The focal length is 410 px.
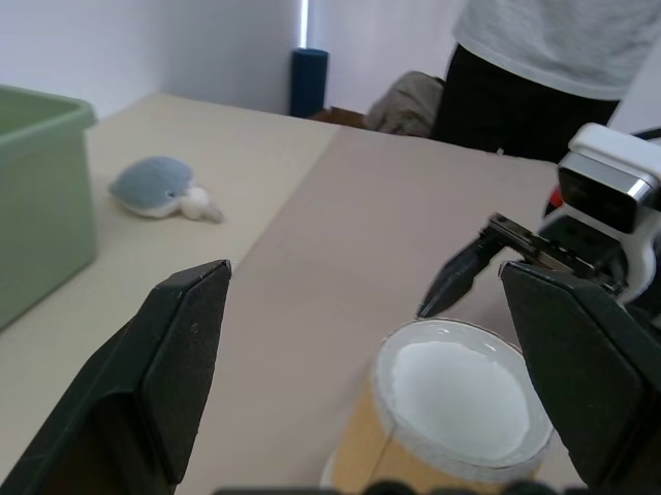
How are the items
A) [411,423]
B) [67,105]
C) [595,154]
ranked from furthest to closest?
[67,105] > [595,154] > [411,423]

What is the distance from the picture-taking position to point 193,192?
17.91 inches

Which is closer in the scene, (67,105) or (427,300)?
(427,300)

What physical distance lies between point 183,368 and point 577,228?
22.6 cm

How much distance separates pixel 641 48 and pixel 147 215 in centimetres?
91.0

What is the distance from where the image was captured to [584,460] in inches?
2.78

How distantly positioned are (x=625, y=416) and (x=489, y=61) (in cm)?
87.7

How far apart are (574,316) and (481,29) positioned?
87.5cm

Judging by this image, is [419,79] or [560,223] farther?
[419,79]

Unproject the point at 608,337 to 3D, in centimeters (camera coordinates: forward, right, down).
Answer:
(6.6, 4.6, 1.4)

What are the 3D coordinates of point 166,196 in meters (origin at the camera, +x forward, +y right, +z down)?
(0.448, -0.180, -0.059)

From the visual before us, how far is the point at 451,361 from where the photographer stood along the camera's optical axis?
0.152m

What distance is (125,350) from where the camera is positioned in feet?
0.206

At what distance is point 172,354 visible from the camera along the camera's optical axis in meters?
0.067

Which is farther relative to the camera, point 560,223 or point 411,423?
point 560,223

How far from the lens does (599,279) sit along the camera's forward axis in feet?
0.697

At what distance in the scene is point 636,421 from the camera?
0.060 meters

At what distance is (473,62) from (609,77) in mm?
258

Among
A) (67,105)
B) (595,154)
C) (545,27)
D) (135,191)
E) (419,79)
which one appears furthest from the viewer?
(419,79)

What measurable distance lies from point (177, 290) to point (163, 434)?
0.024 m

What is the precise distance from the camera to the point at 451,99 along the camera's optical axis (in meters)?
0.867

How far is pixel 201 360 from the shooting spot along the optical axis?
0.080 metres

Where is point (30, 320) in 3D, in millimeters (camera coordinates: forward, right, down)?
(319, -238, 56)
